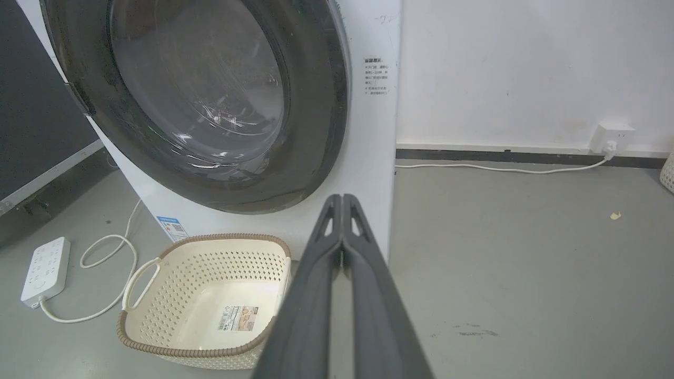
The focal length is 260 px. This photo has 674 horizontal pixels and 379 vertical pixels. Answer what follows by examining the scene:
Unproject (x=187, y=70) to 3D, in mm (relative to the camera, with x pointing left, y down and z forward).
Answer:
(249, -199, 434)

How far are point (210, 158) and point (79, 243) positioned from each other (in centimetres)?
75.9

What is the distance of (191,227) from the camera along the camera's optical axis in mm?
664

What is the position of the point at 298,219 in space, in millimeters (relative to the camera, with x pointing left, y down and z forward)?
(74, 69, 546)

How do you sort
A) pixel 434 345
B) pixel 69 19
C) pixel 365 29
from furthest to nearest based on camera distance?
1. pixel 434 345
2. pixel 69 19
3. pixel 365 29

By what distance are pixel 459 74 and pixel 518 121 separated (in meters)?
0.259

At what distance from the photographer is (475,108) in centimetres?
83.2

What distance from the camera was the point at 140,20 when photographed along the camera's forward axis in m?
0.385

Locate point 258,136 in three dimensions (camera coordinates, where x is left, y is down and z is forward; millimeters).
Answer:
(135, -91, 463)

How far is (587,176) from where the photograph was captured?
824 mm

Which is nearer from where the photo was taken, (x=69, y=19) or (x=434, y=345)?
(x=69, y=19)

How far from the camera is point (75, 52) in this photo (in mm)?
385

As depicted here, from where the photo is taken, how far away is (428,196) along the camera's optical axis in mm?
840

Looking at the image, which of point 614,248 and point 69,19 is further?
point 614,248

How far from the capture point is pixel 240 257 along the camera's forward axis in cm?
60.5

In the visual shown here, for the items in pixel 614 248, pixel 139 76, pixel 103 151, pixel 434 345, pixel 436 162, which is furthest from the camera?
pixel 103 151

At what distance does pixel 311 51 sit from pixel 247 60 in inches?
6.09

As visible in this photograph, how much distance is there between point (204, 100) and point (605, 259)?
3.176 feet

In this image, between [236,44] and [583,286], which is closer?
[236,44]

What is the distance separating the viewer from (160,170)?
49.1 centimetres

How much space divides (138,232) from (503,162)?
1286mm

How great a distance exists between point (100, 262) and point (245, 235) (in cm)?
55.3

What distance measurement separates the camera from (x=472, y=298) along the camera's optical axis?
56.7 centimetres
